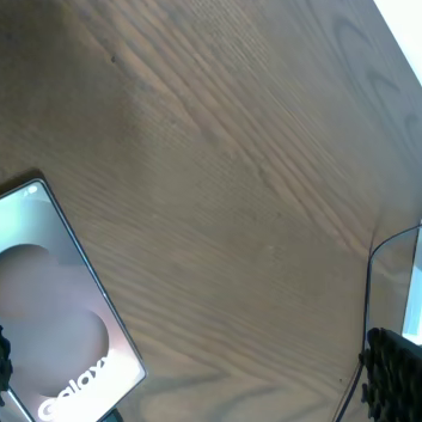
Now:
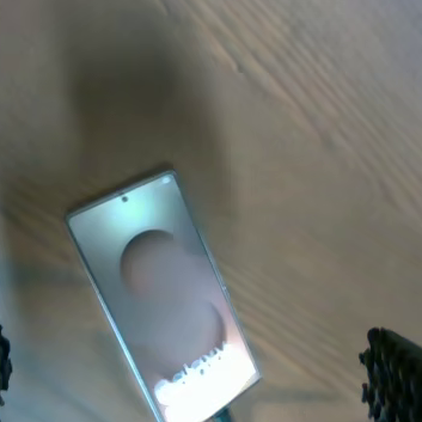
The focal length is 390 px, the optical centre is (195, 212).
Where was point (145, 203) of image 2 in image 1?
[9, 217]
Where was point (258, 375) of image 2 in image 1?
[144, 373]
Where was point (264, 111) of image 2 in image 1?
[142, 105]
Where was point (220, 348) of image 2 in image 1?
[106, 356]
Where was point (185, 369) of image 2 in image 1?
[71, 384]
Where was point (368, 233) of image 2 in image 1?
[249, 220]
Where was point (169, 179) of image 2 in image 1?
[36, 188]
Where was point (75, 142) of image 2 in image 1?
out of view
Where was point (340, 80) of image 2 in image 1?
[220, 70]
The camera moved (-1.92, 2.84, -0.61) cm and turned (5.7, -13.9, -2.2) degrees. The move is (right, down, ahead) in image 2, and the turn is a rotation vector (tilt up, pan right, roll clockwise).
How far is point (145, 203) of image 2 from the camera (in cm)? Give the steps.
Same point in image 1: (9, 217)
Lens distortion: small
Corrected for the turn = (9, 217) rotated by (-5.7, 13.9, 2.2) degrees = (114, 249)
Shift in y = 249 - 203 = 46 px
Pixels from centre = 249 - 212 = 37 px
Depth = (focal length * move down - pixels from centre * move ahead) / shift = (390 * 2.84 - 37 * (-0.61)) / 46 = (1107.6 - (-22.57)) / 46 = 1130.17 / 46 = 24.6 cm
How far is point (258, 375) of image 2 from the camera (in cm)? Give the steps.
Same point in image 1: (144, 373)
Lens distortion: small
Corrected for the turn = (144, 373) rotated by (-5.7, 13.9, 2.2) degrees = (232, 419)
Shift in y = 419 - 375 = 44 px
Pixels from centre = 419 - 212 = 207 px
Depth = (focal length * move down - pixels from centre * move ahead) / shift = (390 * 2.84 - 207 * (-0.61)) / 44 = (1107.6 - (-126.27)) / 44 = 1233.87 / 44 = 28.0 cm
